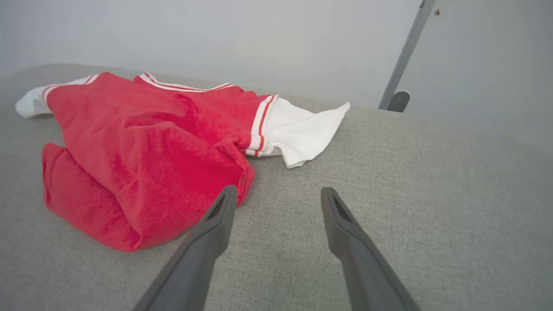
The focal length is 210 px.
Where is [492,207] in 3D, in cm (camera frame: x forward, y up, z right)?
(22.2, -5.6, 23.5)

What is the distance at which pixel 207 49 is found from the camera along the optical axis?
0.538 m

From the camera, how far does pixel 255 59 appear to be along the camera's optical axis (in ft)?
1.739

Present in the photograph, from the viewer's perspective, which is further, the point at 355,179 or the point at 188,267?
the point at 355,179

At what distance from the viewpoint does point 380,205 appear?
0.217m

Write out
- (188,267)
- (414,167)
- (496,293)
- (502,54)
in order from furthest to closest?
(502,54), (414,167), (496,293), (188,267)

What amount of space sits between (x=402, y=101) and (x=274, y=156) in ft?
1.456

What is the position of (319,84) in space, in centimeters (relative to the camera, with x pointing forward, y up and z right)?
(53.9, 17.7, 11.1)

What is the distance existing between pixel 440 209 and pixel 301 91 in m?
0.423

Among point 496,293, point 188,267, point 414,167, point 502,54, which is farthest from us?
point 502,54

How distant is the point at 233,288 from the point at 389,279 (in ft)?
0.476

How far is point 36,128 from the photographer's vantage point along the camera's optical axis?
301 millimetres

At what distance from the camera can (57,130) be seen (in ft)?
0.962

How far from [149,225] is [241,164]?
92mm

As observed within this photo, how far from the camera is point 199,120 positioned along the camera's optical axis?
0.263m

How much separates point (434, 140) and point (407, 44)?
0.254 meters

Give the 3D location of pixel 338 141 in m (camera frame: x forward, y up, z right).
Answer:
(0.276, 0.018, 0.081)

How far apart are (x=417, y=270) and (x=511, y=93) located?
54.1 cm

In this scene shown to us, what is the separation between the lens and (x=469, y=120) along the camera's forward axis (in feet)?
1.717

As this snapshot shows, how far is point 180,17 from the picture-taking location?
49.4cm

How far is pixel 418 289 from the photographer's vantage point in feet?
0.559

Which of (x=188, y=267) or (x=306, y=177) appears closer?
(x=188, y=267)

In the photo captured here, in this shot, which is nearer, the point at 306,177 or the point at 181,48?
the point at 306,177
